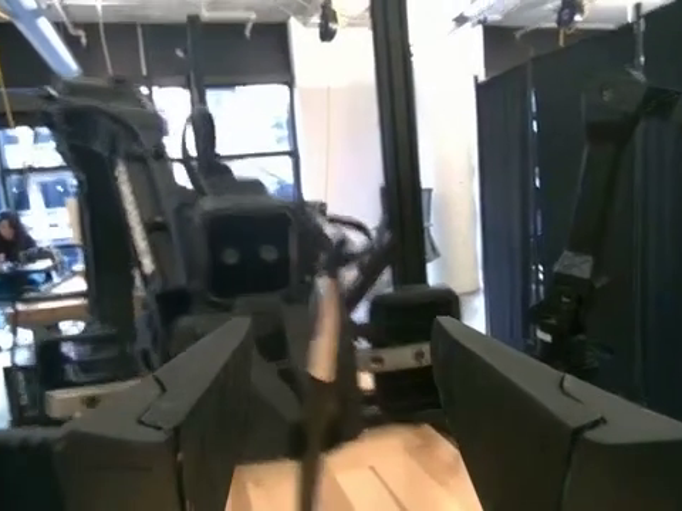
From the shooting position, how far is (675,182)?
193.5 cm

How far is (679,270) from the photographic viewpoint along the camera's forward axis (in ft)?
6.477

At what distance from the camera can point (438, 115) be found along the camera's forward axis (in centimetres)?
386.5

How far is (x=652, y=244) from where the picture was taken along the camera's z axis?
2053 millimetres

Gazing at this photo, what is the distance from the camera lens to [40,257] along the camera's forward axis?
121.49 inches

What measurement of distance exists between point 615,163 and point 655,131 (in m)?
1.700

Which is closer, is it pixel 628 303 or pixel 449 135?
pixel 628 303

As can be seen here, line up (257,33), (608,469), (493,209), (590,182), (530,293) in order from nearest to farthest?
(608,469) < (590,182) < (530,293) < (493,209) < (257,33)

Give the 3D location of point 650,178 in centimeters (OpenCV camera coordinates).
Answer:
(128.5, -32.3, 202.4)

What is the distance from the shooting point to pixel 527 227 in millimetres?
2668

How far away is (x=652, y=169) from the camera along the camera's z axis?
200.7cm

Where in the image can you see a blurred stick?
(321, 356)

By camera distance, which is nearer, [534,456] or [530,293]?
[534,456]

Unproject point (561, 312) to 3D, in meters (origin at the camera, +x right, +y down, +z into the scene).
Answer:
(0.303, 0.080, 0.660)

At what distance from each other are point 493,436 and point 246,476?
1.558 ft

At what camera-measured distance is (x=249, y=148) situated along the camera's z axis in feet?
13.132

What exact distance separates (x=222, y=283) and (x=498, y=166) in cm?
285.5

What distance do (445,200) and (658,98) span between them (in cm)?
335.9
